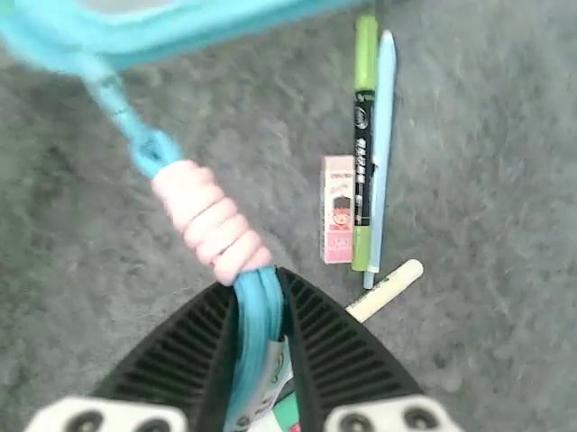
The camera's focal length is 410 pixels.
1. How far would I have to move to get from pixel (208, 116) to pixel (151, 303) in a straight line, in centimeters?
About 10.8 cm, straight-line.
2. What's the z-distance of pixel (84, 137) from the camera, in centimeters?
21.4 cm, roughly.
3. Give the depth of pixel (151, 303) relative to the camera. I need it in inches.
About 8.9 in.
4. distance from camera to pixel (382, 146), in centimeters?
Pixel (382, 146) sits about 22.7 cm away.
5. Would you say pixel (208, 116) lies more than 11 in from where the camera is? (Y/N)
N
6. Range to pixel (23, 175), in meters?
Somewhere near 0.211 m.
